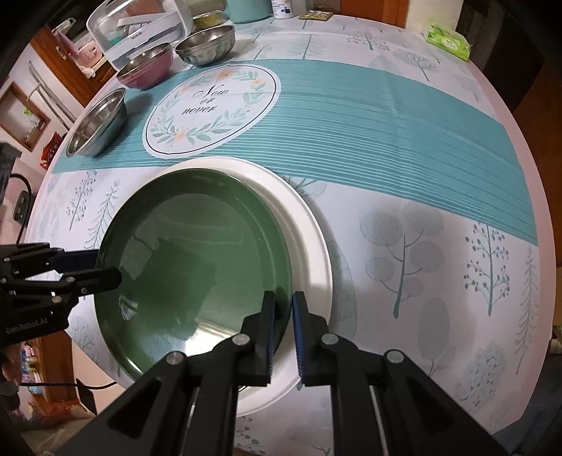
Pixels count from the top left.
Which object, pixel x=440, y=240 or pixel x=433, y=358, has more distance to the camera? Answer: pixel x=440, y=240
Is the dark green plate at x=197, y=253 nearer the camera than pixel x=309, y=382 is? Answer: no
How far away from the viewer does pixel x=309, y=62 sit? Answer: 23.4 cm
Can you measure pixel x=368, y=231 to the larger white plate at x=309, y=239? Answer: 5.2 cm
